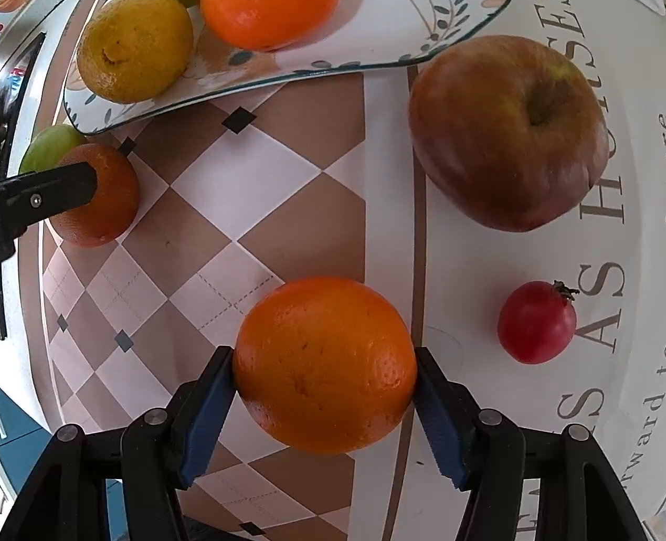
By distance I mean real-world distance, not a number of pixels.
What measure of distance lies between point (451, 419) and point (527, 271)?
0.076m

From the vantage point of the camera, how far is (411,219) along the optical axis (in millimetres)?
127

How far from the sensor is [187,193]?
150 millimetres

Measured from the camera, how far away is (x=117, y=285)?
165mm

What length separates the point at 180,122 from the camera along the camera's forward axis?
0.150 meters

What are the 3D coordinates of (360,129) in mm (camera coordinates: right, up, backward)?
(12, 60, -129)

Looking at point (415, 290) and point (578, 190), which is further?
point (415, 290)

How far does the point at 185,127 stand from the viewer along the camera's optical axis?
0.149 m

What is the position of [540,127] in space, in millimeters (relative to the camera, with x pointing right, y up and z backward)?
(54, 37, -66)

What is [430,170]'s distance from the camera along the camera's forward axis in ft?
0.305

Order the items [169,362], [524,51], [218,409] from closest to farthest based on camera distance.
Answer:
[524,51]
[218,409]
[169,362]

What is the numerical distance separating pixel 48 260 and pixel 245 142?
0.201m

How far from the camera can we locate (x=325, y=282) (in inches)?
4.07

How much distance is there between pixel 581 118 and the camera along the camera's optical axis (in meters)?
0.062

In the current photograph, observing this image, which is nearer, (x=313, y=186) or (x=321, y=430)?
(x=321, y=430)

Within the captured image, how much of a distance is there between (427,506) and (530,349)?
3.98 inches

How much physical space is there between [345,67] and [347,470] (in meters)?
0.176
